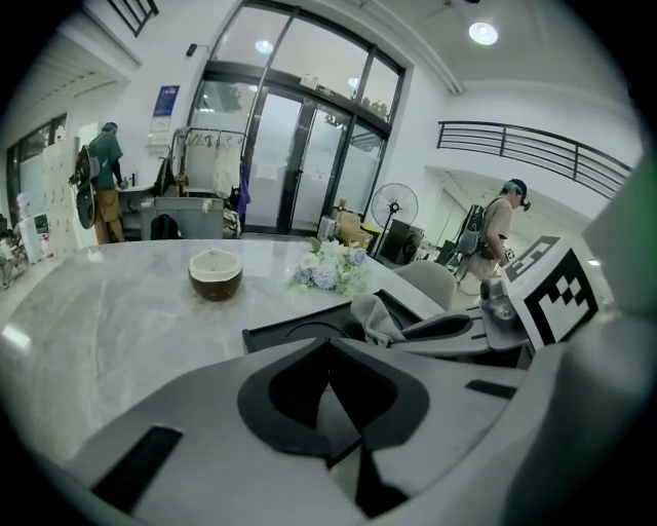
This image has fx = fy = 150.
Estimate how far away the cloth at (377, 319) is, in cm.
16.5
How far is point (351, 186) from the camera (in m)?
2.886
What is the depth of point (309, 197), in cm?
267.0
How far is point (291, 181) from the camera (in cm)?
241.1
